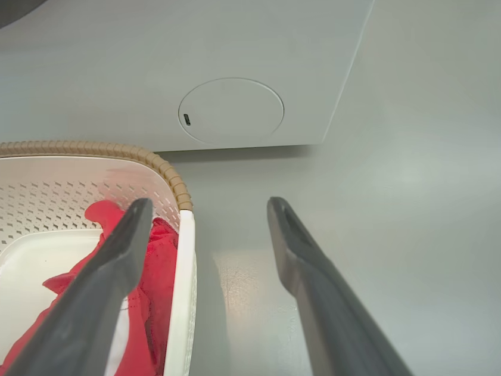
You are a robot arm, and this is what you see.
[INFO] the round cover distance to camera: 32.2 centimetres.
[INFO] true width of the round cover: 11.4 centimetres.
